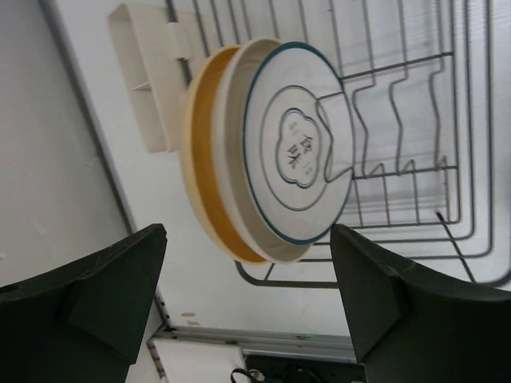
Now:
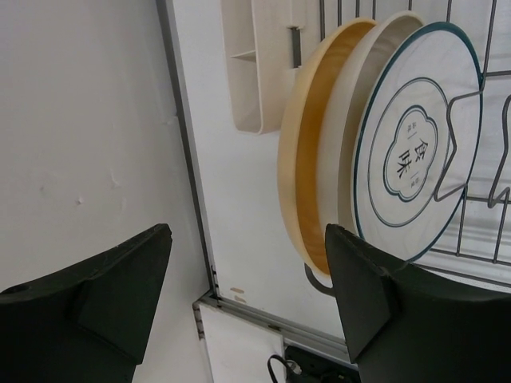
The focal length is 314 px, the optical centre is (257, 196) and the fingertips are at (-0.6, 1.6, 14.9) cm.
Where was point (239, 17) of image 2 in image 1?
[132, 55]
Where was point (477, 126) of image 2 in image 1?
[348, 119]
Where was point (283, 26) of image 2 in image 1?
[171, 59]
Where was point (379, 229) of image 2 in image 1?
[286, 214]
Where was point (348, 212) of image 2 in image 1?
[250, 201]
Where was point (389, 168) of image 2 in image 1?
[281, 161]
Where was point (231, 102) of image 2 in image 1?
[140, 130]
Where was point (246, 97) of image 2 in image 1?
[152, 123]
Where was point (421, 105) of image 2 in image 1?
[297, 107]
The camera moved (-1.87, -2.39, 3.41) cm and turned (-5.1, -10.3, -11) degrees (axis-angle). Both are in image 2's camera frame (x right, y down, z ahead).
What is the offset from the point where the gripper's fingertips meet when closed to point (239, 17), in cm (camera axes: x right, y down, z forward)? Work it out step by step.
Match in image 1: (132, 55)
Lens distortion: small
Corrected for the turn = (132, 55) rotated by (5.1, 10.3, 11) degrees = (220, 11)
Parallax in x = 220 - 239 = -19 px
Pixels from centre = 220 - 257 = -37 px
Depth = (focal length × move right - pixels from centre × move ahead) / parallax = (314 × (-1.87) - (-37) × 3.41) / (-19) = (-587.18 - (-126.17)) / (-19) = -461.01 / (-19) = 24.3 cm
Right of the camera ≈ -1.5 cm
Down from the camera ≈ -14.0 cm
From the fingertips = (right, down, depth) - fingertips = (-1.5, -14.0, 24.3) - (-0.6, 1.6, 14.9) = (-0.9, -15.6, 9.4) cm
If I closed now, would that point be between the fingertips? no
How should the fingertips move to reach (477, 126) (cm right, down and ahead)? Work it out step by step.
Match in image 1: (348, 119)
Lens distortion: small
Corrected for the turn = (348, 119) rotated by (5.1, 10.3, 11) degrees = (434, 108)
Parallax in x = 434 - 477 = -43 px
Pixels from centre = 434 - 257 = 177 px
Depth = (focal length × move right - pixels from centre × move ahead) / parallax = (314 × (-1.87) - 177 × 3.41) / (-43) = (-587.18 - 603.57) / (-43) = -1190.75 / (-43) = 27.7 cm
Right of the camera ≈ 19.7 cm
Down from the camera ≈ -6.2 cm
From the fingertips = (right, down, depth) - fingertips = (19.7, -6.2, 27.7) - (-0.6, 1.6, 14.9) = (20.3, -7.8, 12.8) cm
If I closed now, would that point be between the fingertips? no
